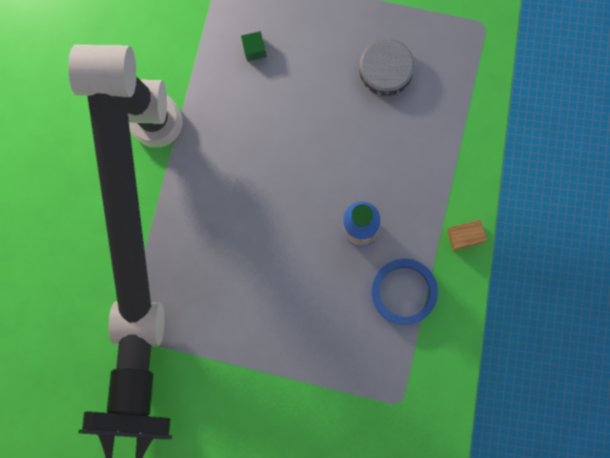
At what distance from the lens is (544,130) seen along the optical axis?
2.08 m

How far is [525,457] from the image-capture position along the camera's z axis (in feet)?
6.49

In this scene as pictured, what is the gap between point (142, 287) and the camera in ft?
4.15

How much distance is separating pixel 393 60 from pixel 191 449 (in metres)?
0.67

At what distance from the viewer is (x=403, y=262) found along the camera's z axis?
1.34 metres

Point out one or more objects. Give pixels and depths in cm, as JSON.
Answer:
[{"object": "can", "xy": [386, 67], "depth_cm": 137.4}]

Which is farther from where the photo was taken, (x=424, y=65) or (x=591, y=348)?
(x=591, y=348)

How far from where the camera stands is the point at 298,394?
134.7cm

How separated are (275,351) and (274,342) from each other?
0.048 feet

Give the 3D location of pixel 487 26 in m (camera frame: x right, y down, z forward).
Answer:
(0.291, -0.323, 1.411)

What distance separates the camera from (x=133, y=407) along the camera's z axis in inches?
49.44

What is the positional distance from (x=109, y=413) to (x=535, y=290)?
112.4 centimetres

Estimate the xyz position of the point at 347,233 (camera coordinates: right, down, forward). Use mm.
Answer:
(62, 6, 1294)

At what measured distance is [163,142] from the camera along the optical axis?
1388 mm

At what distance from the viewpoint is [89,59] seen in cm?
108.0

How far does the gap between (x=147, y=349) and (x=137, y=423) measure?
0.10m

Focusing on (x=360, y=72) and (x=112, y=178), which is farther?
(x=360, y=72)

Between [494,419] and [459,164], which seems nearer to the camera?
[459,164]
